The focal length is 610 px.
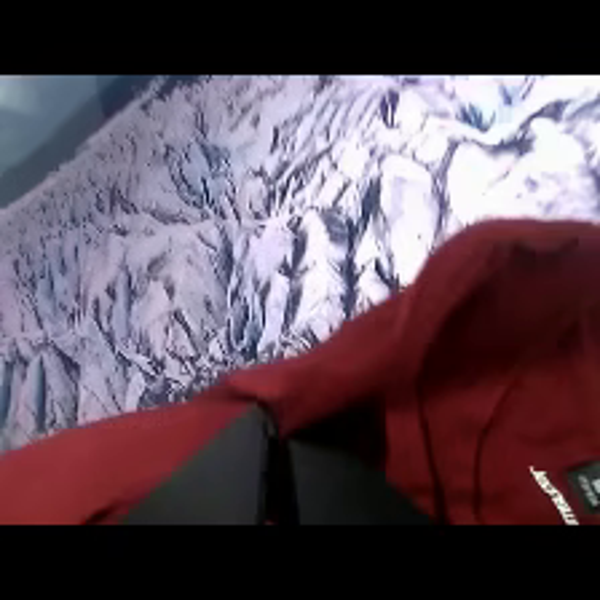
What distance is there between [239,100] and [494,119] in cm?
17.3

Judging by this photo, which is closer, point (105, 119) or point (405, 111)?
point (405, 111)

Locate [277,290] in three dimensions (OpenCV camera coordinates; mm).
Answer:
(9, -24, 348)

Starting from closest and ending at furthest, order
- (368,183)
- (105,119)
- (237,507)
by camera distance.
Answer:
(237,507)
(368,183)
(105,119)

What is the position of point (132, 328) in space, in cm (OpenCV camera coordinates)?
(-8.6, -0.3, 40.9)

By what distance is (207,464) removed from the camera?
119 millimetres

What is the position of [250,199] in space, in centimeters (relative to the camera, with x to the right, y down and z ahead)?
(-0.7, -8.3, 38.2)

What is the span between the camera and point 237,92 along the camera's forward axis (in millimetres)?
414

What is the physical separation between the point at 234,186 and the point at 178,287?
2.93 inches

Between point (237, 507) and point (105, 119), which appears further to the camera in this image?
point (105, 119)

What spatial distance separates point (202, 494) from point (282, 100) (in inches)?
13.15

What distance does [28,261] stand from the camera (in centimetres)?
48.9

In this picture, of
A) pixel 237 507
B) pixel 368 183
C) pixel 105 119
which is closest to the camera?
pixel 237 507

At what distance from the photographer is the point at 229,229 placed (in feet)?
1.262

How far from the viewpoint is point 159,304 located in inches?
15.73

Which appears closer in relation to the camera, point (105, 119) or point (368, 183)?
point (368, 183)

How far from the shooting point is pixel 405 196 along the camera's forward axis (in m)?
0.318

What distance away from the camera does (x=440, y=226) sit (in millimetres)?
301

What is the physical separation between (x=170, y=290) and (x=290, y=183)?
0.103 meters

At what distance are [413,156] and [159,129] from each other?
0.203 metres

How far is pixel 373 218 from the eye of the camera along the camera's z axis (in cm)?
32.4

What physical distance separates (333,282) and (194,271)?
10.4 cm

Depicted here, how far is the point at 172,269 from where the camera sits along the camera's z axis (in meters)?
0.401
